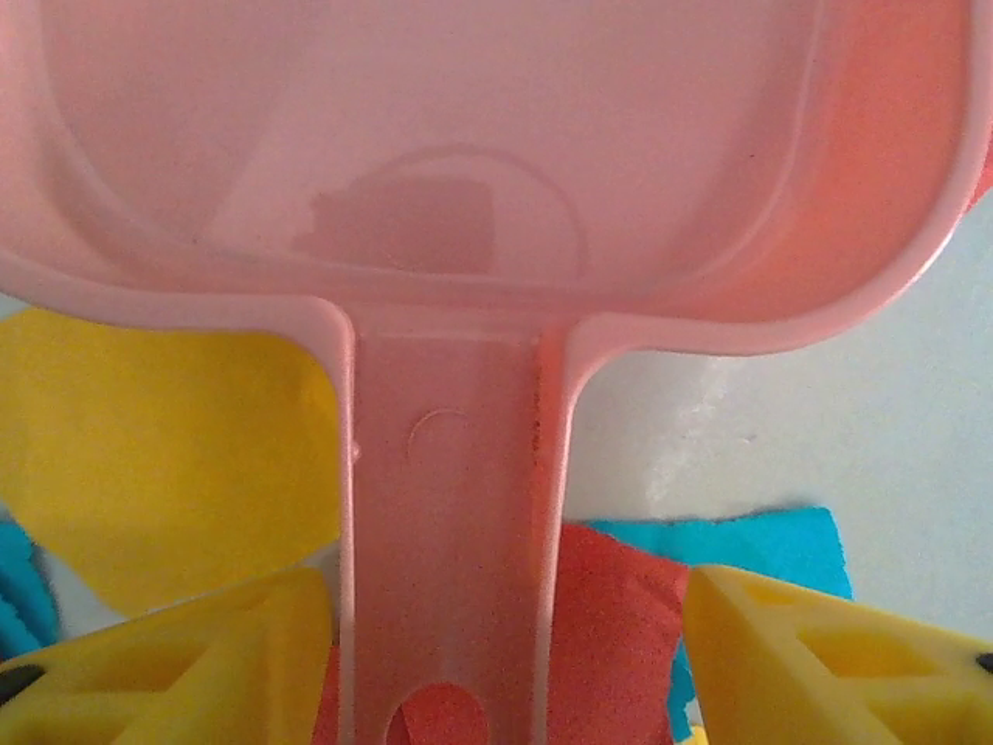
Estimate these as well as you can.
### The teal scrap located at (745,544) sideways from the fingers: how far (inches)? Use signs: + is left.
-1.8

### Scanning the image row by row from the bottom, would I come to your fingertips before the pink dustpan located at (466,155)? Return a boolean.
true

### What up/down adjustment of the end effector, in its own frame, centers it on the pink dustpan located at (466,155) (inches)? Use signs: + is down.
-2.4

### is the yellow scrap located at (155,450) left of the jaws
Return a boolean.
true

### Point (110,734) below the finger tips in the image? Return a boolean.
true

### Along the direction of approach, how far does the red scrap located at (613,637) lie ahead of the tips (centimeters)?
1.0

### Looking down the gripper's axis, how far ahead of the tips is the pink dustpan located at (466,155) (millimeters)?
33

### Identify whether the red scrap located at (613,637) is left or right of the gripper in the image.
right

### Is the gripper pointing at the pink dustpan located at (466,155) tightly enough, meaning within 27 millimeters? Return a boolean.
false

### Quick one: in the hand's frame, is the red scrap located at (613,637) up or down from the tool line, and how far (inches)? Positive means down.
0.8

